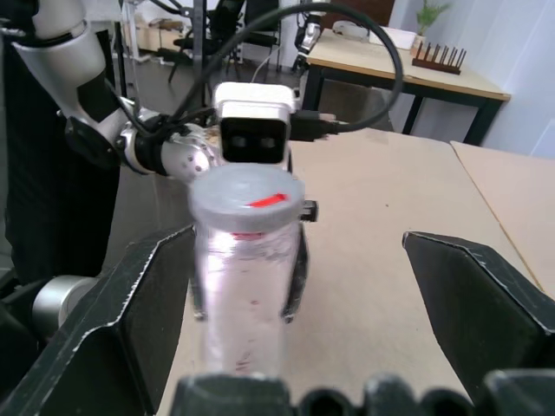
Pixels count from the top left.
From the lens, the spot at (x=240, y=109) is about 19.2 cm away.
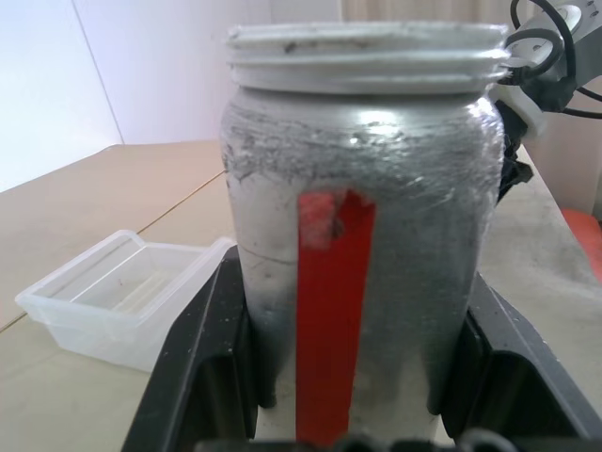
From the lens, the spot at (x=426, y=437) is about 7.3 cm away.
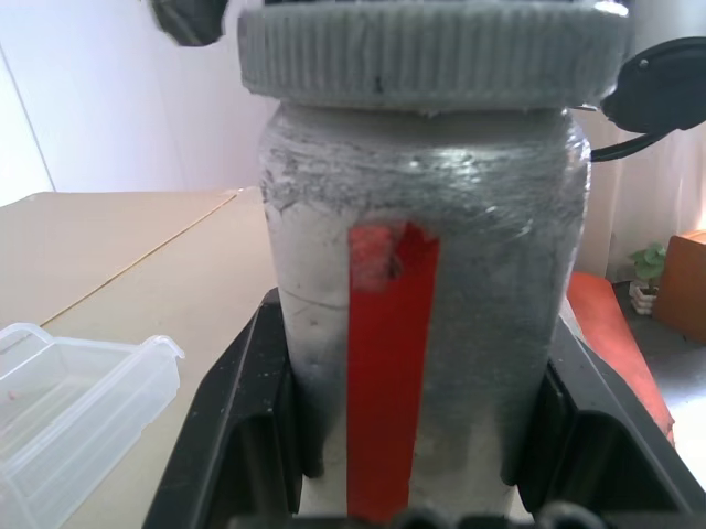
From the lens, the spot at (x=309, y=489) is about 7.2 cm away.
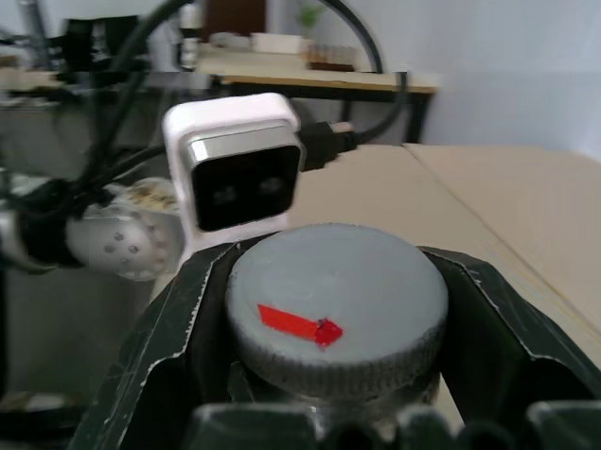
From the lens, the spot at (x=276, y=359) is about 6.3 cm away.
